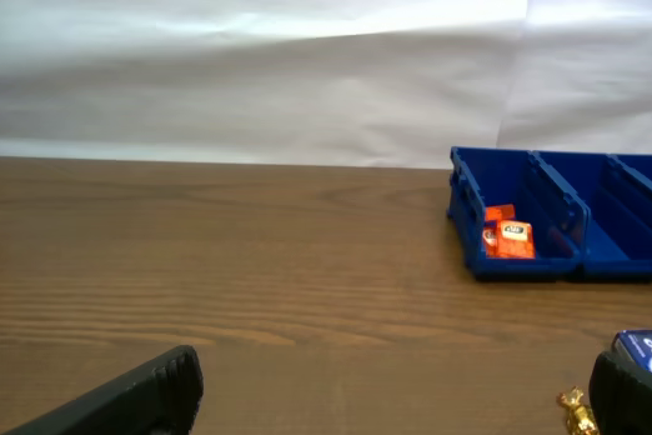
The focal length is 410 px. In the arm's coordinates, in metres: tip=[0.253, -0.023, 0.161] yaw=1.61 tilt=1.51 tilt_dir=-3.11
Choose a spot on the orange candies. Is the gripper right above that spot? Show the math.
Orange candies: at (507, 235)
Going straight down, the gripper lands: below the picture
Gap right in the picture ≈ 0.114 m
Gap up in the picture ≈ 0.292 m
Picture right, in the arm's axes = (cos(yaw), sin(yaw)) = (cos(1.61), sin(1.61)) = (-0.039, 0.999)
Picture up, in the arm's axes = (-sin(yaw), cos(yaw)) = (-0.999, -0.039)
Move = gap right × picture right + gap up × picture up = 0.114 × (-0.039, 0.999) + 0.292 × (-0.999, -0.039) = (-0.296, 0.102) m
Goal = tip + move = (0.253, -0.023) + (-0.296, 0.102) = (-0.043, 0.079) m
Distance to move = √((-0.296)² + 0.102²) = 0.313 m
Lined up (within 0.02 m)? 0.313 ≥ 0.02, so no
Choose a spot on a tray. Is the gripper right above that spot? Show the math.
Tray: at (467, 214)
Going straight down, the gripper lands: below the picture
Gap right in the picture ≈ 0.072 m
Gap up in the picture ≈ 0.303 m
Picture right, in the arm's axes = (cos(yaw), sin(yaw)) = (cos(1.61), sin(1.61)) = (-0.039, 0.999)
Picture up, in the arm's axes = (-sin(yaw), cos(yaw)) = (-0.999, -0.039)
Move = gap right × picture right + gap up × picture up = 0.072 × (-0.039, 0.999) + 0.303 × (-0.999, -0.039) = (-0.306, 0.060) m
Goal = tip + move = (0.253, -0.023) + (-0.306, 0.060) = (-0.053, 0.037) m
Distance to move = √((-0.306)² + 0.060²) = 0.312 m
Lined up (within 0.02 m)? 0.312 ≥ 0.02, so no
